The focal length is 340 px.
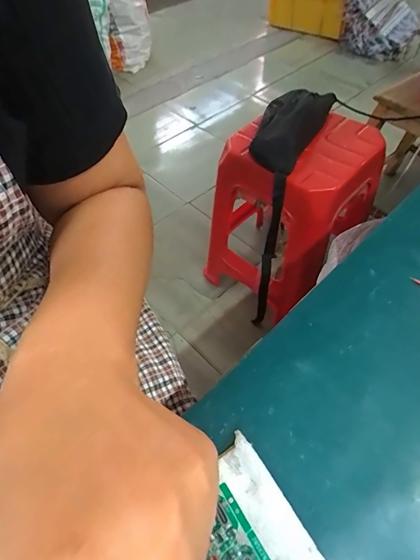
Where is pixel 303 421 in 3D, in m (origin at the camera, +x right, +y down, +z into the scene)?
(0.055, 0.082, 0.200)

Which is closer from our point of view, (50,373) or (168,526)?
(168,526)

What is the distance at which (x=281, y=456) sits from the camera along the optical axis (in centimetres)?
18.9

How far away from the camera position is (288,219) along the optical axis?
735mm

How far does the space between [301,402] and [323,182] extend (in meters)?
0.552

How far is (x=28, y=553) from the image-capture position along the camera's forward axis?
0.300ft

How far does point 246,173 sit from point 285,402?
0.617m

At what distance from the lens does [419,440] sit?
19.3 centimetres

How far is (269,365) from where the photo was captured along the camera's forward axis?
0.220m

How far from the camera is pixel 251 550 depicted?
0.145m

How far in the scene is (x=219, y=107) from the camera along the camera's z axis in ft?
5.885

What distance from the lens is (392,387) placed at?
20.9 centimetres

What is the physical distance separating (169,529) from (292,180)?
0.656 metres

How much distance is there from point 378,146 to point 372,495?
725 millimetres

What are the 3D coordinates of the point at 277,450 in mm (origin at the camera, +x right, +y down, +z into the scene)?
(37, 95, 191)

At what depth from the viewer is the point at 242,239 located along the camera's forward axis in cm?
121.7

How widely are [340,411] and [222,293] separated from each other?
915mm

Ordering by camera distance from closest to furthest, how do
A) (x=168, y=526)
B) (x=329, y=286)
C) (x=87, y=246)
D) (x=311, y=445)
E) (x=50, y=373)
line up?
1. (x=168, y=526)
2. (x=50, y=373)
3. (x=311, y=445)
4. (x=87, y=246)
5. (x=329, y=286)

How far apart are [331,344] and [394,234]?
0.412ft

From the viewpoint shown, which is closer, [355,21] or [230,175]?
[230,175]

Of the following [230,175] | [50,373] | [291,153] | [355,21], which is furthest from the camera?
[355,21]

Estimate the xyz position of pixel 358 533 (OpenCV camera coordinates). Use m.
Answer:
(0.073, 0.123, 0.167)
